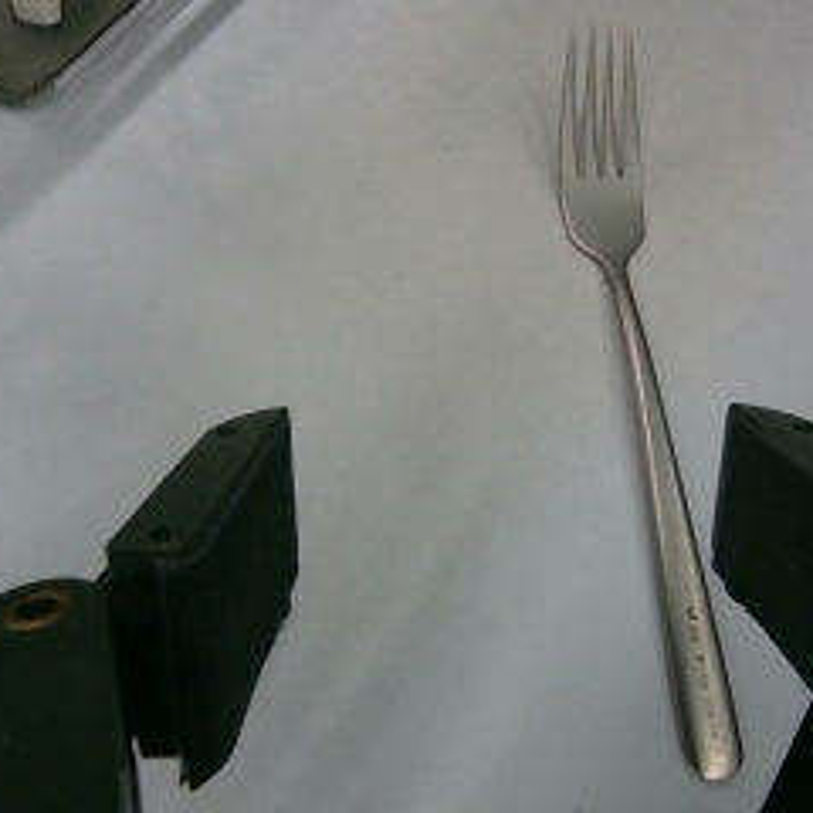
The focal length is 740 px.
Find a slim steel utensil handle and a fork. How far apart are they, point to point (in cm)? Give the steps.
Slim steel utensil handle: pixel (696, 662), depth ~ 17.3 cm
Fork: pixel (601, 198), depth ~ 21.0 cm
Gap across the image ~ 12.1 cm
Depth gap = 21.0 - 17.3 = 3.7 cm
Distance = sqrt(gap across the image**2 + depth gap**2) = sqrt(12.1**2 + 3.7**2) = 12.7 cm
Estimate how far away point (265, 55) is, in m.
0.220
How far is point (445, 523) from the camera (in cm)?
18.0
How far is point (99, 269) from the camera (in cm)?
19.5
